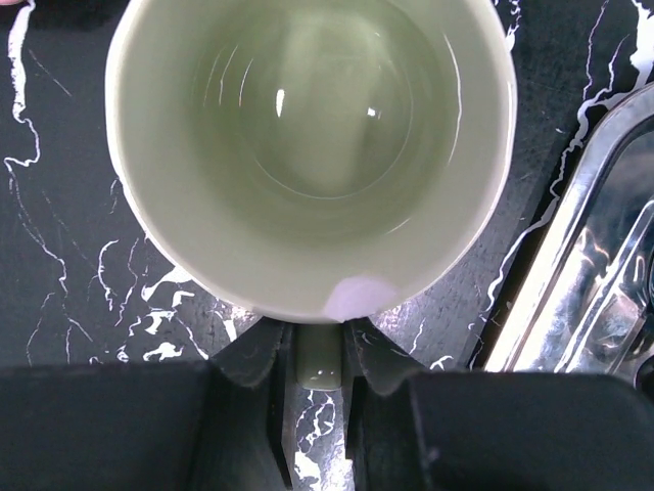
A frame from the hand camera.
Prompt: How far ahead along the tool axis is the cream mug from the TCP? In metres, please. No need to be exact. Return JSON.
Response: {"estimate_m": 0.04}

